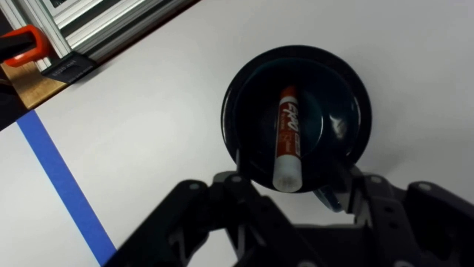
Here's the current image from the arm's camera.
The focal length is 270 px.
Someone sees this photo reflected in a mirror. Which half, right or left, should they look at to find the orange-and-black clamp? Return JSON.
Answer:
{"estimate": "right"}
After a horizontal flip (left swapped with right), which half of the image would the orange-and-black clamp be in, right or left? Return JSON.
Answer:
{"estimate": "right"}
